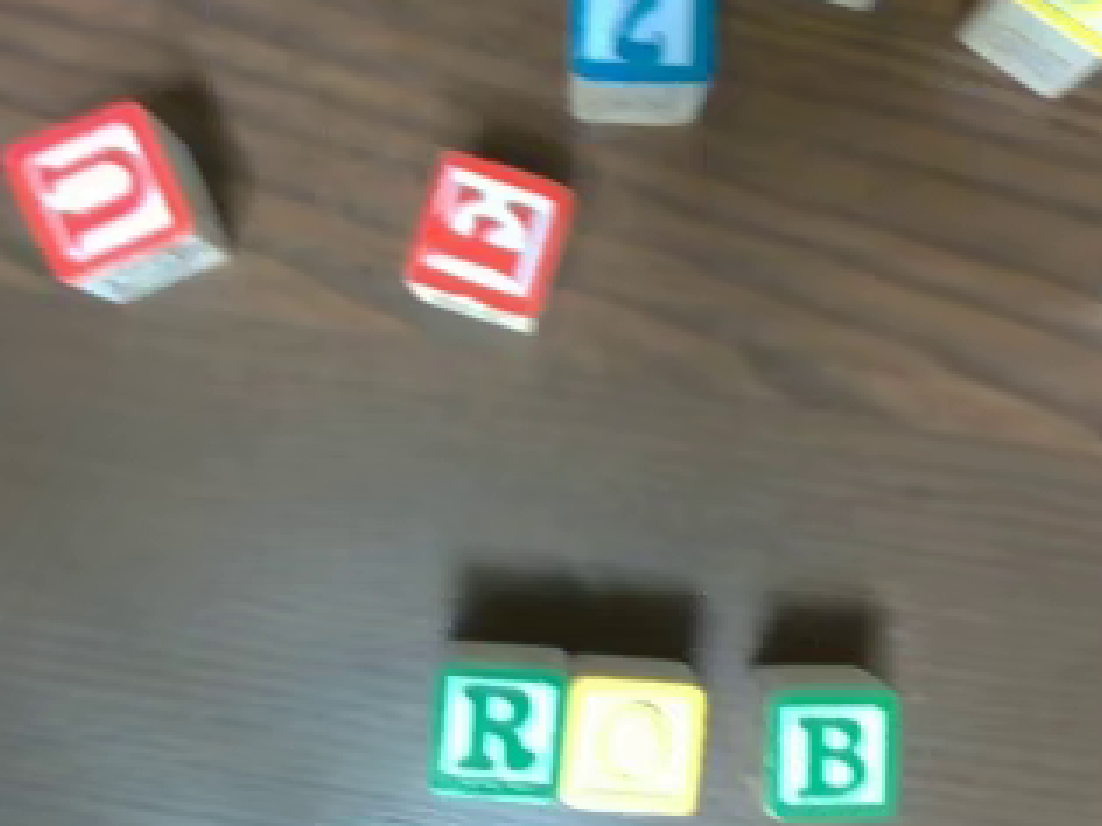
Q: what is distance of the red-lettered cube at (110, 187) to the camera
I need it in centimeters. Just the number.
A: 23.5
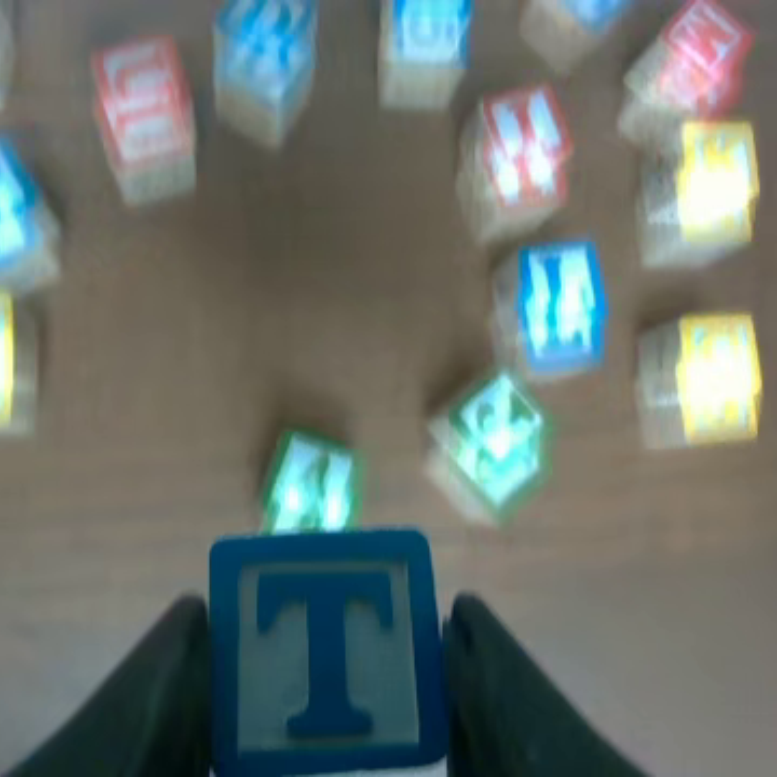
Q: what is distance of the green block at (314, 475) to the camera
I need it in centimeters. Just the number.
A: 24.3
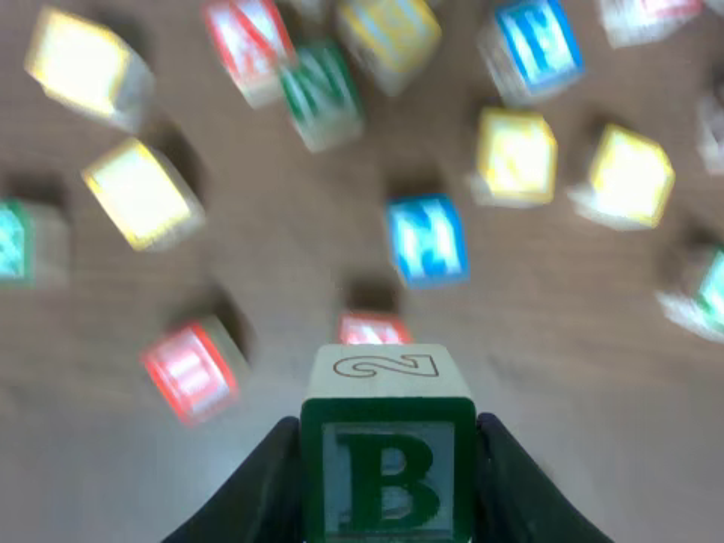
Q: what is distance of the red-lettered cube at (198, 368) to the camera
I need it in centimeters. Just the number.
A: 21.5
